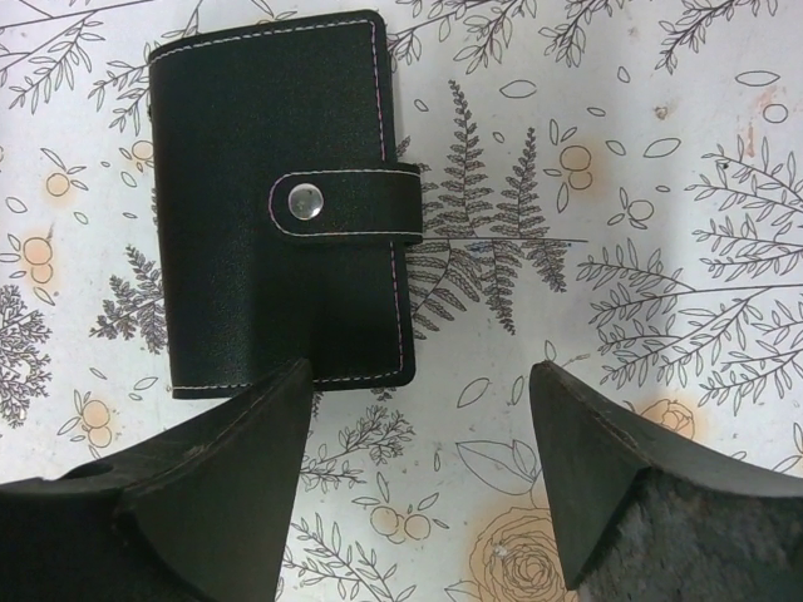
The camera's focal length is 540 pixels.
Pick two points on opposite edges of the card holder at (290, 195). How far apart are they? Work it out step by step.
Physical size: about 7.9 cm
Opposite edges: (158, 213), (421, 195)
Size in the image = sqrt((421 - 158)^2 + (213 - 195)^2) = 264 px
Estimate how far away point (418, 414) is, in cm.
16.8
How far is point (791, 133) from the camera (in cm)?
15.1
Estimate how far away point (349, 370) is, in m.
0.15
